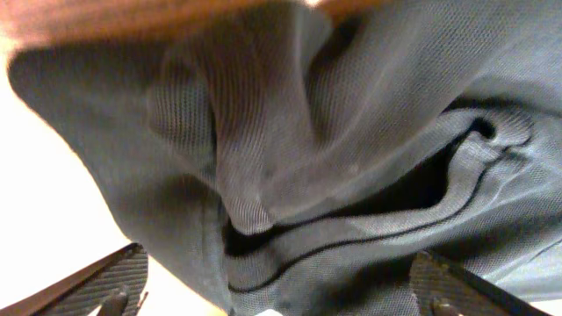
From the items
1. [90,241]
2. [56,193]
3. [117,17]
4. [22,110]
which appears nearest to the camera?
[117,17]

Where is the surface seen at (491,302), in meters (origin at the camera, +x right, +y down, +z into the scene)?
(0.045, 0.031, 0.061)

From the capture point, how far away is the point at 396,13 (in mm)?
75

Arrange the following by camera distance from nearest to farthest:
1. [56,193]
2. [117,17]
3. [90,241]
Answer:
[117,17] < [56,193] < [90,241]

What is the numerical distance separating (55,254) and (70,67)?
0.154 metres

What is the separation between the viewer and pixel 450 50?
0.083 meters

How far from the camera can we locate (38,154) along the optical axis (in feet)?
0.394

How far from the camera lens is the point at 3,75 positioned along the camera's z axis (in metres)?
0.094

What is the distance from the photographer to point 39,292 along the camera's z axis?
61 millimetres

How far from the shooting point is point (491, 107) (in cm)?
10.3

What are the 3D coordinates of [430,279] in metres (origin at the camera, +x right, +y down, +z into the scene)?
(0.044, 0.036, 0.084)

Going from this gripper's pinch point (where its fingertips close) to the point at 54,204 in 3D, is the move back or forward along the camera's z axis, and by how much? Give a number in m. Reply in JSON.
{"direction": "forward", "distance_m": 0.051}

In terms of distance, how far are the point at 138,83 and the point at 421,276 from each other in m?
0.108

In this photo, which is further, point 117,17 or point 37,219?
point 37,219

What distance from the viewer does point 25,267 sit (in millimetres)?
193

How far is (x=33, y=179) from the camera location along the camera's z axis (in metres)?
0.131

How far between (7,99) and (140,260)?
0.247 ft

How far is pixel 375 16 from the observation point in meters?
0.076

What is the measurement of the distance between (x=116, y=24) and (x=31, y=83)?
38 mm

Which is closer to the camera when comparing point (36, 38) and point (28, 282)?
point (36, 38)

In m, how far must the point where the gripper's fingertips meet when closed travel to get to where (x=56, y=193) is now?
0.121

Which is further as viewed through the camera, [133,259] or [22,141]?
[22,141]

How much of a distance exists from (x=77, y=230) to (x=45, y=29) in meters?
0.123

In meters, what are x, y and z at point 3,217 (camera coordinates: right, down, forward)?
(-0.149, 0.031, 0.151)

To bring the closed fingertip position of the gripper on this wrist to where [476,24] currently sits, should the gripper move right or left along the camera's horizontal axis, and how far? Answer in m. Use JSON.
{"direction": "right", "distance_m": 0.055}

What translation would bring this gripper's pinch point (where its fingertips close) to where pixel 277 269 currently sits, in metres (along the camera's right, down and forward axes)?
(-0.002, 0.020, 0.043)
